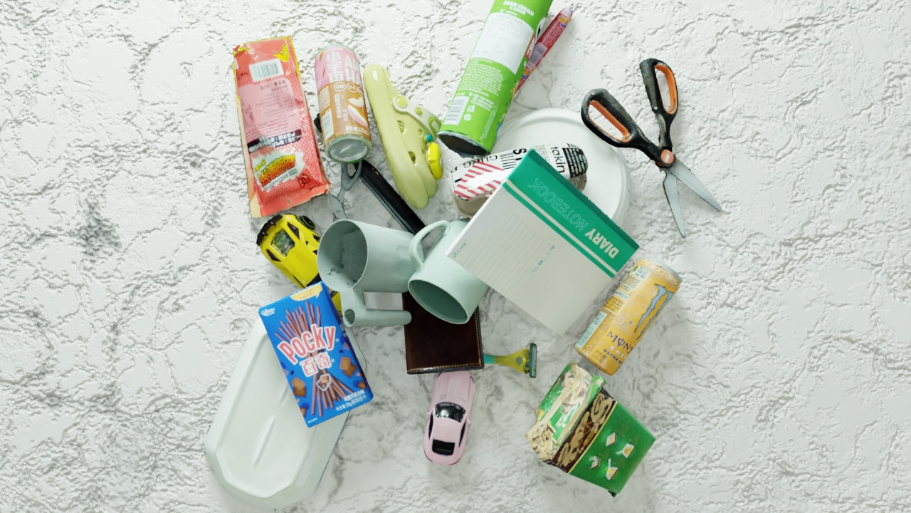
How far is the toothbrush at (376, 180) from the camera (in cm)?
83.6
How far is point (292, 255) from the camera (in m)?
0.801
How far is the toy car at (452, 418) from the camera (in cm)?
81.2
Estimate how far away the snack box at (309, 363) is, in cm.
79.1
